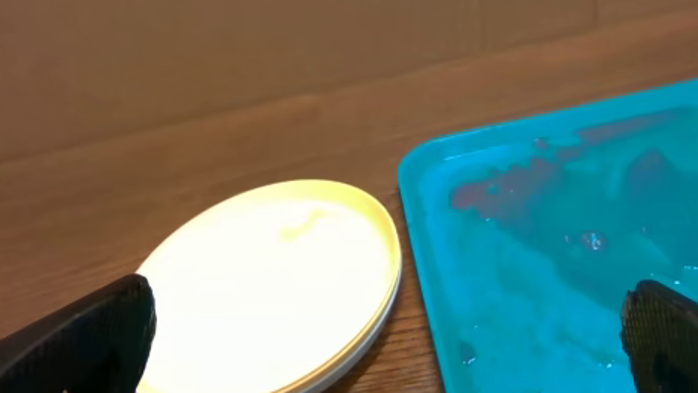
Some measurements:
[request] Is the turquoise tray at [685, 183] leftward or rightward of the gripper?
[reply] right
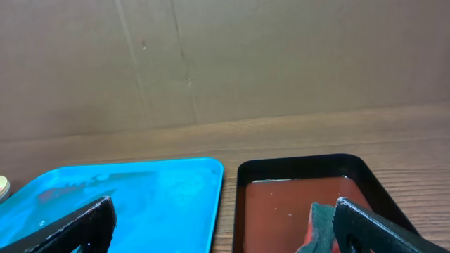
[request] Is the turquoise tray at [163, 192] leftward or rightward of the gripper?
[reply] left
